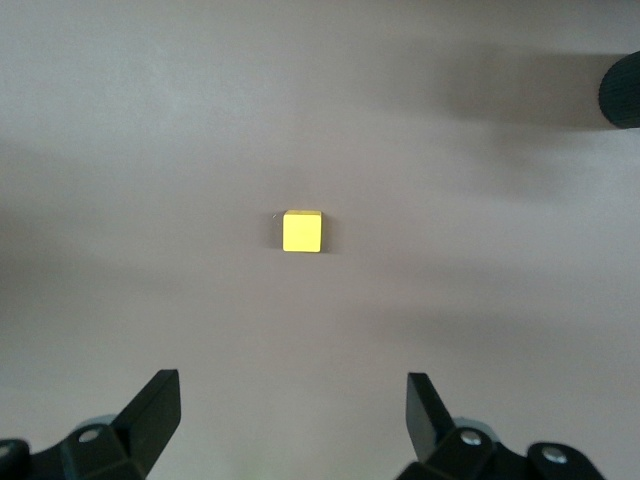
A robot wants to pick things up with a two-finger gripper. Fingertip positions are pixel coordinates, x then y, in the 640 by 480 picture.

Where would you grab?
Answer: [[278, 227], [328, 230]]

